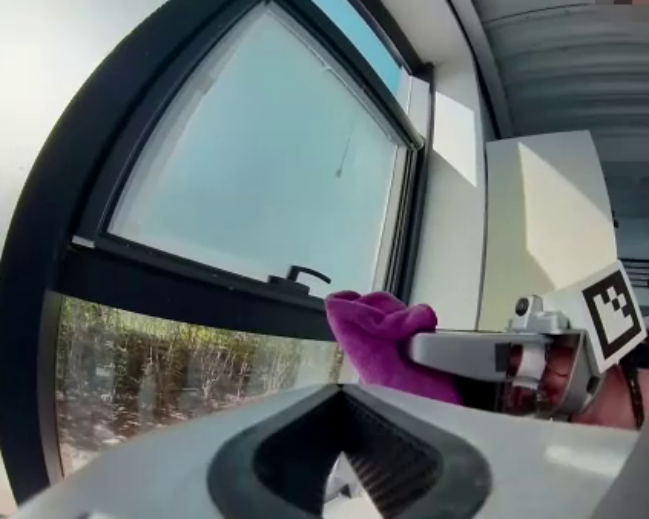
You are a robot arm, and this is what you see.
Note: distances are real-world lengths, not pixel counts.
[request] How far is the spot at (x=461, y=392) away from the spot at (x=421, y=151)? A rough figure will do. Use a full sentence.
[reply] Going straight from the spot at (x=461, y=392) to the spot at (x=421, y=151) covers 1232 mm.
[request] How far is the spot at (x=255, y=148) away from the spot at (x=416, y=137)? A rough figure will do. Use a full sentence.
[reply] Going straight from the spot at (x=255, y=148) to the spot at (x=416, y=137) covers 877 mm.
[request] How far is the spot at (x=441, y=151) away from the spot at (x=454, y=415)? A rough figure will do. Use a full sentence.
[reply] Going straight from the spot at (x=441, y=151) to the spot at (x=454, y=415) covers 1287 mm.
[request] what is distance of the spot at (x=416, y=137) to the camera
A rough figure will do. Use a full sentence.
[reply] The camera's distance to the spot at (x=416, y=137) comes out to 1059 mm.
